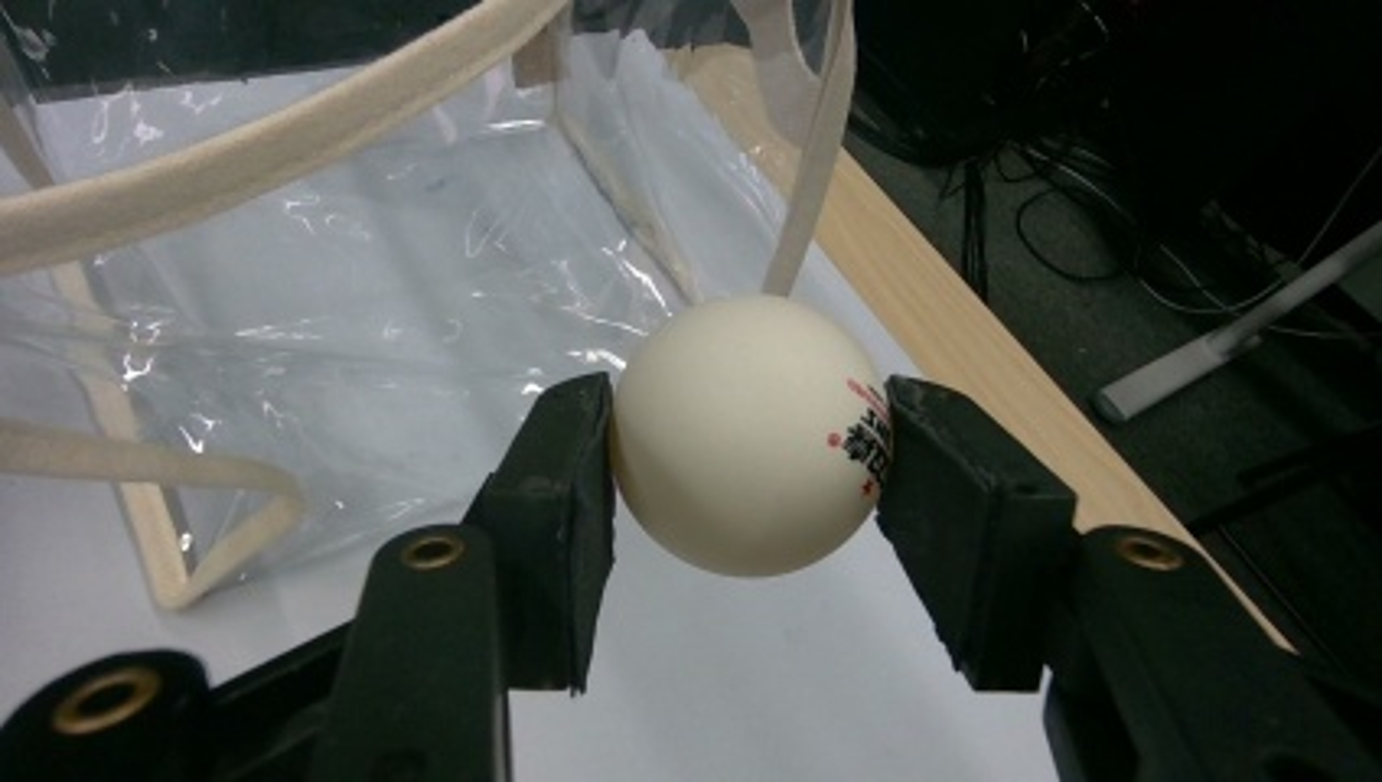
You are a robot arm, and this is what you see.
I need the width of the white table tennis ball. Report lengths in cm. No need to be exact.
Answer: 3 cm
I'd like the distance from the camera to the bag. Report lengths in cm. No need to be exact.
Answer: 33 cm
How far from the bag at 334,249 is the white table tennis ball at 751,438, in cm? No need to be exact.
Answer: 31 cm
